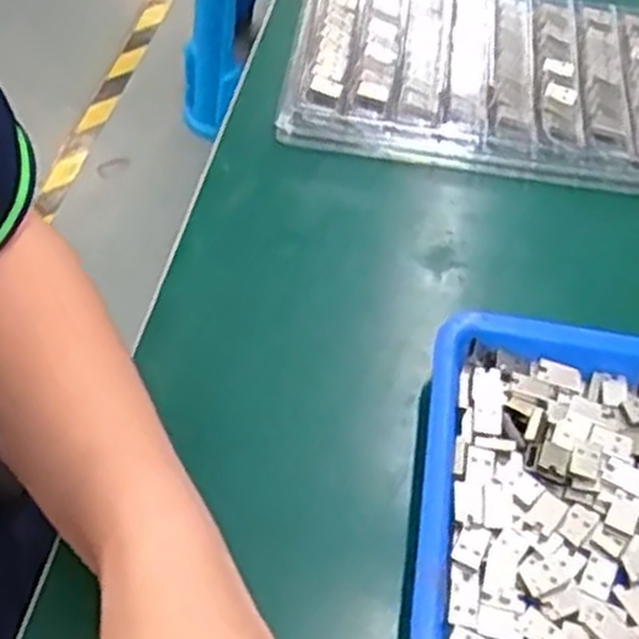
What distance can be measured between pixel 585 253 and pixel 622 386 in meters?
0.102

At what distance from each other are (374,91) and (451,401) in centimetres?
22.1

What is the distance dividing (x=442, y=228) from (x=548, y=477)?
164 mm

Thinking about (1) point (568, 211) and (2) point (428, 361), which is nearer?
(2) point (428, 361)

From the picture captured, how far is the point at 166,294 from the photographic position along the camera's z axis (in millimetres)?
458

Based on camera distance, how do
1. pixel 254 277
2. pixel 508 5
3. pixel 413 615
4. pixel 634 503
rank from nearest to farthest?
pixel 413 615, pixel 634 503, pixel 254 277, pixel 508 5

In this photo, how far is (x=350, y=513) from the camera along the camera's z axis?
406 millimetres

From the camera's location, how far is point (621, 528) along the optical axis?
0.378 meters

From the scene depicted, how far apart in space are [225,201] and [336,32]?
150 millimetres

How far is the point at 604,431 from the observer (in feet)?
1.312

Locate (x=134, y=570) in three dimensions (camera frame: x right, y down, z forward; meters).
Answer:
(-0.052, 0.071, 0.254)

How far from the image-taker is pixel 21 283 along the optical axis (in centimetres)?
35.2

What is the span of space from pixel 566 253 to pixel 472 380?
119mm

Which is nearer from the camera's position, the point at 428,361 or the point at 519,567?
the point at 519,567

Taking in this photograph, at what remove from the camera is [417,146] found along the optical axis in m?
0.521

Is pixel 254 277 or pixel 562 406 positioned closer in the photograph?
pixel 562 406

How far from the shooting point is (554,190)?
51.7 cm

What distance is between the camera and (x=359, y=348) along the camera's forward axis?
0.440m

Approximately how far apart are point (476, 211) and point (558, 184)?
0.054 metres

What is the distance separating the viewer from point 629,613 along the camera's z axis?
360 mm

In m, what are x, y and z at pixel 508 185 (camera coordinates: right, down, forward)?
(0.110, -0.078, 0.519)

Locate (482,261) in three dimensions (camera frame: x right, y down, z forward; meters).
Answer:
(0.088, -0.031, 0.482)

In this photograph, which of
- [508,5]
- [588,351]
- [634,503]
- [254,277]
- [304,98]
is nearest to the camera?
[634,503]
